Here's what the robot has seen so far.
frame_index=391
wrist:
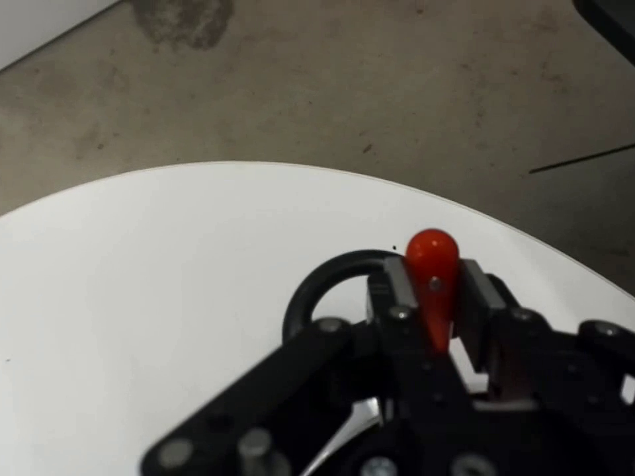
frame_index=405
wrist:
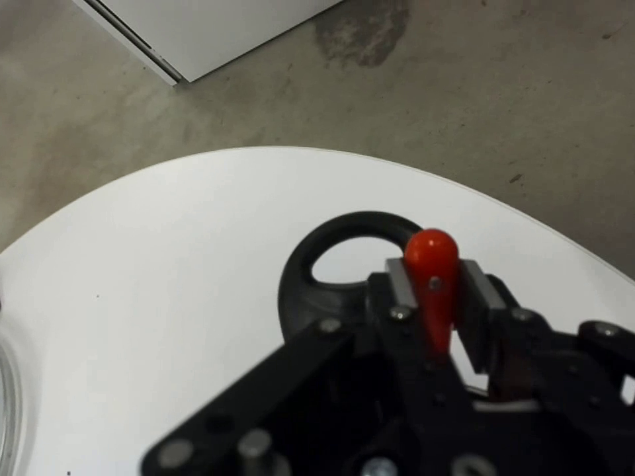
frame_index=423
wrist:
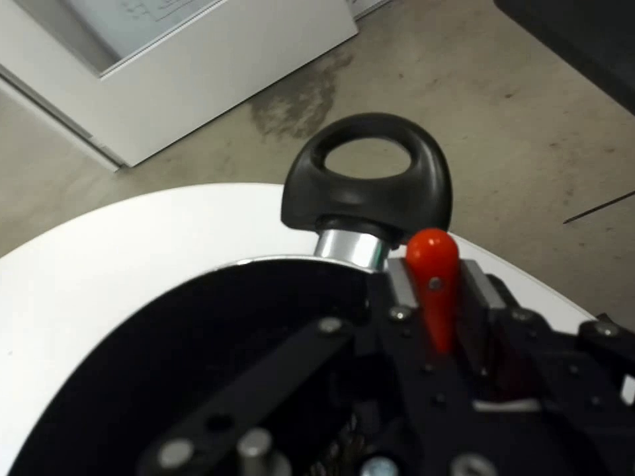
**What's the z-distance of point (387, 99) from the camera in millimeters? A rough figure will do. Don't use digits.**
one thousand three hundred thirty-four millimetres

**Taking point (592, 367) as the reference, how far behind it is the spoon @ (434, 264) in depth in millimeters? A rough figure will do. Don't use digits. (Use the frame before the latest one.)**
sixty-two millimetres

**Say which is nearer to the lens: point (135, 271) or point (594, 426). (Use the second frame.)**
point (594, 426)

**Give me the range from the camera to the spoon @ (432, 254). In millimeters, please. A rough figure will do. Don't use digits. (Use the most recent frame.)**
one hundred fifty-seven millimetres

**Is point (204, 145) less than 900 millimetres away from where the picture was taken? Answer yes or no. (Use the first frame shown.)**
no

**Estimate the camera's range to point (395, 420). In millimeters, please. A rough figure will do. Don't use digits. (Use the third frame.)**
ninety-eight millimetres

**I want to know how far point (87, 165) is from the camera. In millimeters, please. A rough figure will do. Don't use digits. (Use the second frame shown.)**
one thousand seven hundred eighty-two millimetres

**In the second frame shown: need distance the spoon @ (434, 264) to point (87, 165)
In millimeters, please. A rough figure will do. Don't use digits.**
one thousand eight hundred fifty-six millimetres

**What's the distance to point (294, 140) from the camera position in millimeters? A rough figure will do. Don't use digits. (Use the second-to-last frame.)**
one thousand three hundred sixty-seven millimetres

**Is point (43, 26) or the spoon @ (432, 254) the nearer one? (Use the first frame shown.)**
the spoon @ (432, 254)

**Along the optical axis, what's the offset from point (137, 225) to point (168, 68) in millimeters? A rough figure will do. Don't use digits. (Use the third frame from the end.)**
nine hundred thirty-four millimetres

